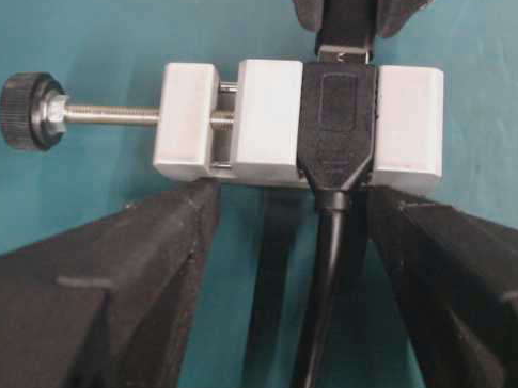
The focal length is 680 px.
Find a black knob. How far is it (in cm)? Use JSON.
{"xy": [26, 93], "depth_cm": 16.4}
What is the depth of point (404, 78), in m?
0.159
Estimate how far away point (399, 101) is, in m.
0.158
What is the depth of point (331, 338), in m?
0.159
